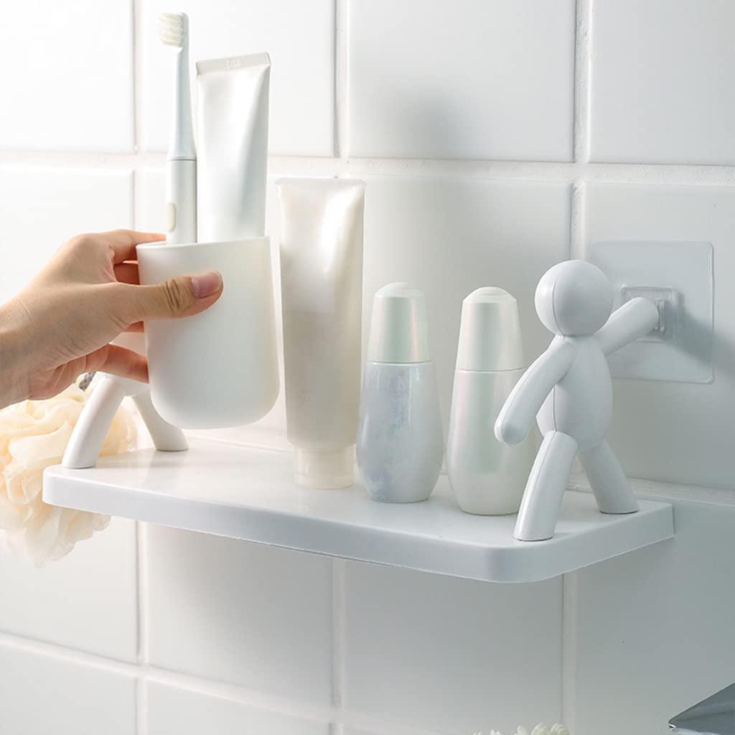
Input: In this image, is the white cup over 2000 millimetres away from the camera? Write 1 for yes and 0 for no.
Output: 0
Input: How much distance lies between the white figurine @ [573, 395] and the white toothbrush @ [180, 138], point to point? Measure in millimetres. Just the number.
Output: 267
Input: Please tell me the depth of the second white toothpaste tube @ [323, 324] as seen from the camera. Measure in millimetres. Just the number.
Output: 972
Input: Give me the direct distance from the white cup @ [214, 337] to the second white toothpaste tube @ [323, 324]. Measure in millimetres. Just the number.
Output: 60
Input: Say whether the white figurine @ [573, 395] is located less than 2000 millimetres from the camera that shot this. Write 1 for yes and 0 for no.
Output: 1
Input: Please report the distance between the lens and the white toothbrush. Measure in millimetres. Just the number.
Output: 981
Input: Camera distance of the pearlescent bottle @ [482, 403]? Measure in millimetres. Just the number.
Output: 922
